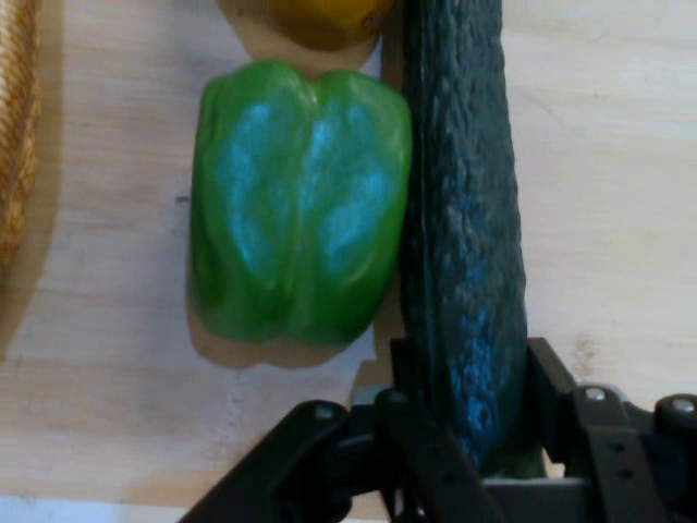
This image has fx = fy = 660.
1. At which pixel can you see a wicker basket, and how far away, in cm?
x=14, y=131, 18 cm
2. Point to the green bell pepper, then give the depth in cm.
x=295, y=201, 18 cm
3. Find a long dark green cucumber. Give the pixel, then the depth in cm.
x=462, y=240, 17 cm
